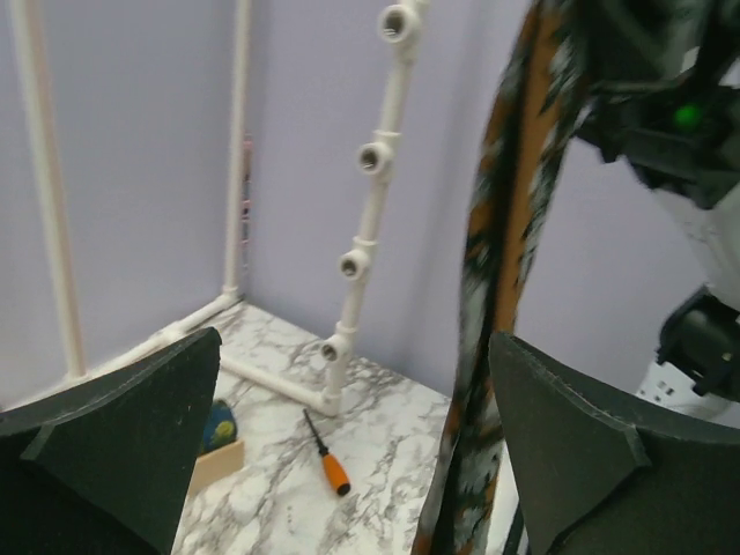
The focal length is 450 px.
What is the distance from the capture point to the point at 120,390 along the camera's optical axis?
0.306 feet

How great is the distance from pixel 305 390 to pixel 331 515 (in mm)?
229

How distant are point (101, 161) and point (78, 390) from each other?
72.1cm

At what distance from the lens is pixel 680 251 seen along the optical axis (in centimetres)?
65.9

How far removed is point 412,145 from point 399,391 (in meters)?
0.458

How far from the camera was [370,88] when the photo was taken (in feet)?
2.606

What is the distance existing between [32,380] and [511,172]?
2.783 feet

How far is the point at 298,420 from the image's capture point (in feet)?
2.518

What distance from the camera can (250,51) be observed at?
0.837 meters

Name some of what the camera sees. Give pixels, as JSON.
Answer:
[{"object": "tie", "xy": [496, 290]}]

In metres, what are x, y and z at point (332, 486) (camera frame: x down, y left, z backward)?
(0.290, 0.059, -0.644)

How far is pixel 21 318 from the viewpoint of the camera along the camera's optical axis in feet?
2.206

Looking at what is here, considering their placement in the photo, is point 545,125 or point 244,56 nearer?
point 545,125

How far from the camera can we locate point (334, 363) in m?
0.709

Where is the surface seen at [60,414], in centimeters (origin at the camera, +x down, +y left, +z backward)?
(2.4, 5.6, -8.0)

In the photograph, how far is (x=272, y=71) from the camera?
2.854ft

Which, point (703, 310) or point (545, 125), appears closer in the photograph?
point (545, 125)

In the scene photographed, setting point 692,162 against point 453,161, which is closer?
point 692,162
